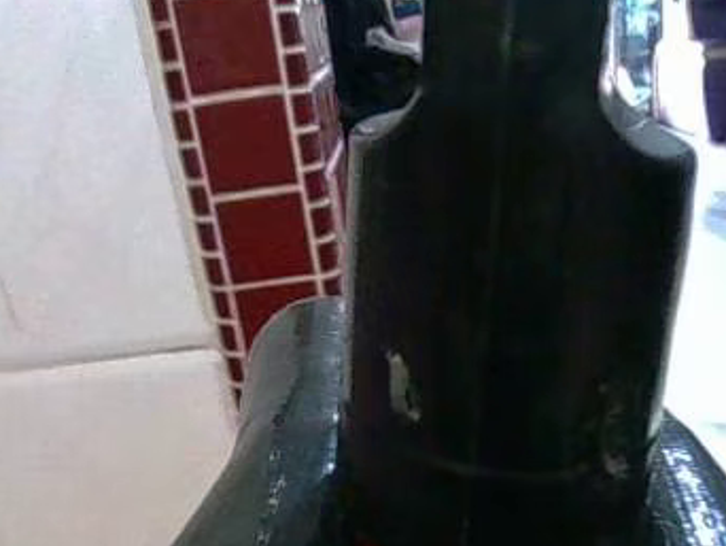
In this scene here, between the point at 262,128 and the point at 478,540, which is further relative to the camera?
the point at 262,128

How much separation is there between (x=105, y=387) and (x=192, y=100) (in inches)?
6.84

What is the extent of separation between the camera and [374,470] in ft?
0.194

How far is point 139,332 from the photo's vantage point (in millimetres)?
472

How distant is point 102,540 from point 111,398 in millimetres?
100

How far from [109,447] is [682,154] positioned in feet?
1.588

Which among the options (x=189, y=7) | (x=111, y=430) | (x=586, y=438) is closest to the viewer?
(x=586, y=438)

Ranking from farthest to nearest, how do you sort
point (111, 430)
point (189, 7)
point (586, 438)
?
1. point (111, 430)
2. point (189, 7)
3. point (586, 438)

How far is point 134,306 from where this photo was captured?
18.38 inches

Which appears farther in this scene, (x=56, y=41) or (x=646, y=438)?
(x=56, y=41)

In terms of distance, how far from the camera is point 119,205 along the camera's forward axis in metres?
0.448

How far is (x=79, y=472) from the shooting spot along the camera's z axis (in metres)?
0.511

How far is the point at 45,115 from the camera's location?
44.0 centimetres

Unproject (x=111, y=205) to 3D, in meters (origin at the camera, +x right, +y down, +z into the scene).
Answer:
(-0.128, -0.034, 0.450)

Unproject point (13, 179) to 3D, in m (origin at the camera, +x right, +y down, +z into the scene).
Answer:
(-0.179, -0.047, 0.456)

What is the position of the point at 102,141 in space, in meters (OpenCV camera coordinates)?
(-0.128, -0.064, 0.438)

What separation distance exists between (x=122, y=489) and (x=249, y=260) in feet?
0.562

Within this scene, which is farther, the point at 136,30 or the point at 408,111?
the point at 136,30

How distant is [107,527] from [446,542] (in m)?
0.509

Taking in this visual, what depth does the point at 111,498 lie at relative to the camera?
0.512m

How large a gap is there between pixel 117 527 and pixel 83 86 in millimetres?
259

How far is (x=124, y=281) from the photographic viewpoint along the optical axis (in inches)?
18.24

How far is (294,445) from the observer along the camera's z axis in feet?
0.223
